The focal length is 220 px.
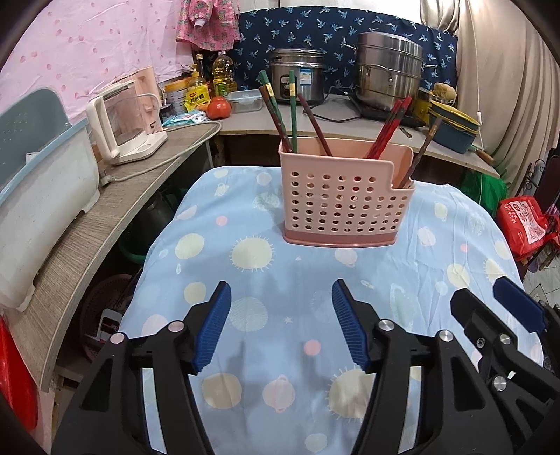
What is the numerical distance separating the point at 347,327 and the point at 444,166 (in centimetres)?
87.9

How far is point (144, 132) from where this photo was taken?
0.473 metres

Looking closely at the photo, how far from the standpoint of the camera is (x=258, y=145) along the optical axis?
29.66 inches

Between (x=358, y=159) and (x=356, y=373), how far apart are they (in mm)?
240

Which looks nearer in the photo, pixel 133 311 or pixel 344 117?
pixel 133 311

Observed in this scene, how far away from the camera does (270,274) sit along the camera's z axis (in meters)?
0.290

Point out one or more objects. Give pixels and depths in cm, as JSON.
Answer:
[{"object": "utensil holder", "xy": [344, 198], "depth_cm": 26.1}, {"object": "blue patterned tablecloth", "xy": [266, 279], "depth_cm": 28.5}]

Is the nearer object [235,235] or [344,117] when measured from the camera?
[235,235]

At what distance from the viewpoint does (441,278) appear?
0.257 metres

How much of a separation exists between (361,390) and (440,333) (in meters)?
0.178

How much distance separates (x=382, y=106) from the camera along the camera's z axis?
2.167 ft

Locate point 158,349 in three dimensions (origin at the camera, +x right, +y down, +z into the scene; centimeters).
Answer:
(-4.2, 4.2, 5.7)

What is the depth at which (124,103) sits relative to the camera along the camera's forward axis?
16.40 inches

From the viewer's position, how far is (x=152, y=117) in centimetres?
54.7

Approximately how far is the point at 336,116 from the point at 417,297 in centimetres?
68.7

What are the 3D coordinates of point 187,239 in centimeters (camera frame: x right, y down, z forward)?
(-15.5, 2.0, 33.8)

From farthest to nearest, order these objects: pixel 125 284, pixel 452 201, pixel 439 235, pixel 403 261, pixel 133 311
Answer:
1. pixel 125 284
2. pixel 452 201
3. pixel 439 235
4. pixel 403 261
5. pixel 133 311

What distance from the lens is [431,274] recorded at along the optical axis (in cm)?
26.6
